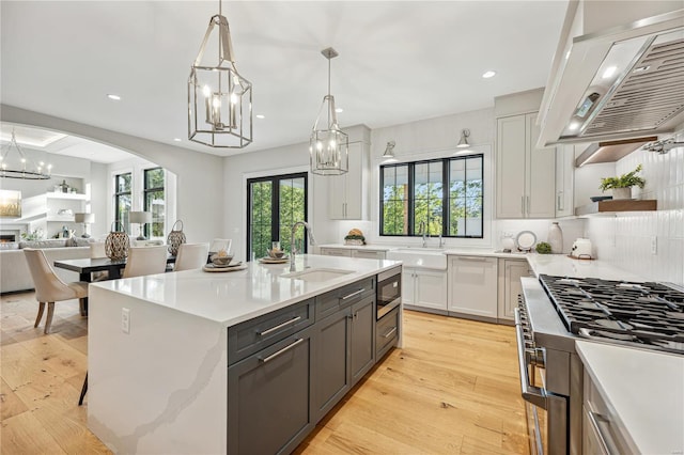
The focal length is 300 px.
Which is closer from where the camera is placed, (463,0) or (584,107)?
(584,107)

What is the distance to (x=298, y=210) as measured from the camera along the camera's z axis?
593 cm

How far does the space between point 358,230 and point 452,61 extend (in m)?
2.83

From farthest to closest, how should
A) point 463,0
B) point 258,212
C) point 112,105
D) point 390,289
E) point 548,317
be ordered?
point 258,212, point 112,105, point 390,289, point 463,0, point 548,317

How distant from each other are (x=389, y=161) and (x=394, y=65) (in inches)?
74.6

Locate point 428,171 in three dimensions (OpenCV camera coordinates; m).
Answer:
(1.33, -0.87, 4.64)

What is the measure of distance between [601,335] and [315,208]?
4.88m

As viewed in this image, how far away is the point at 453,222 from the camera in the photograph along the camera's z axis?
442cm

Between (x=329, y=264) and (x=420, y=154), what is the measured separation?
8.90 feet

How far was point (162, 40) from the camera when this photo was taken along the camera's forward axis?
2.62m

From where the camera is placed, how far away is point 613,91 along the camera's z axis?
1.14 metres

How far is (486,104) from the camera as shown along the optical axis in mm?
3934

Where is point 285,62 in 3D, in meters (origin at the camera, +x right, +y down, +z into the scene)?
(-0.56, -1.63, 2.97)

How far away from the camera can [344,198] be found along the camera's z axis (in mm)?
5012

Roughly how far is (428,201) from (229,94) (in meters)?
3.62

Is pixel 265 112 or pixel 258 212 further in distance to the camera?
pixel 258 212

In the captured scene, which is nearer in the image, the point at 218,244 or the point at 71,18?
the point at 71,18

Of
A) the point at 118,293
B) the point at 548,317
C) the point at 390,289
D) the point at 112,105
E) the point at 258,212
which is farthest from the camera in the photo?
the point at 258,212

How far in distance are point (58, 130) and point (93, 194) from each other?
17.8 feet

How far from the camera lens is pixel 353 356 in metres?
2.13

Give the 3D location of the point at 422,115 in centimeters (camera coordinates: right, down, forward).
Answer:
(118, -163, 439)

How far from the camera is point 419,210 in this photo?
4703mm

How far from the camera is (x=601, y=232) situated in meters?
2.96
